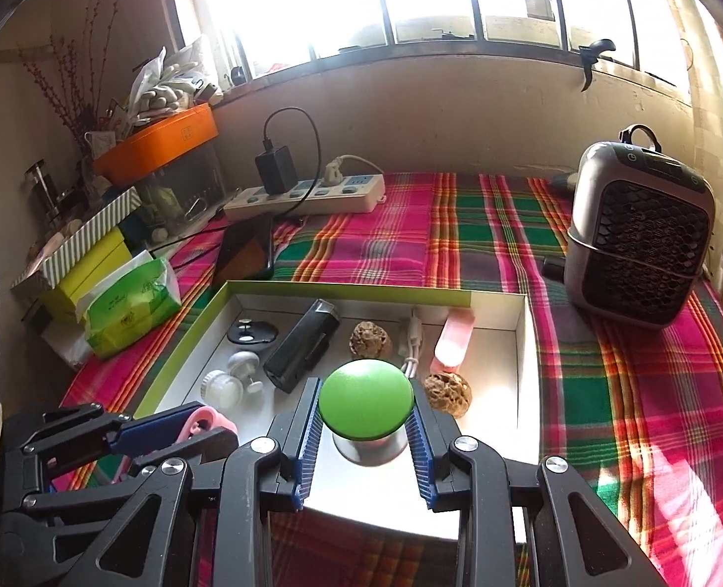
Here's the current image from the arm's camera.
At what distance from the camera does the surface at (482,411) appear (m)? Answer in JSON.
Answer:
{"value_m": 0.161}
Find how much deeper the surface at (161,101) is than the surface at (288,489) in this image. Give it in m. Answer in JSON.
Answer:
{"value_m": 0.283}
quick q: the surface at (210,360) under 0.1 m from the cam? Answer in JSON.
Answer:
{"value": false}
If I'm looking through this camera, how far away is the surface at (132,281) (m)? Answer in JSON.
Answer:
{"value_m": 0.279}
Could you estimate how far the surface at (354,342) is from the camera (m)? Answer in JSON.
Answer:
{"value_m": 0.192}
Report the depth value at the surface at (311,552). Give it in m. Answer in JSON.
Answer:
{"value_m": 0.116}
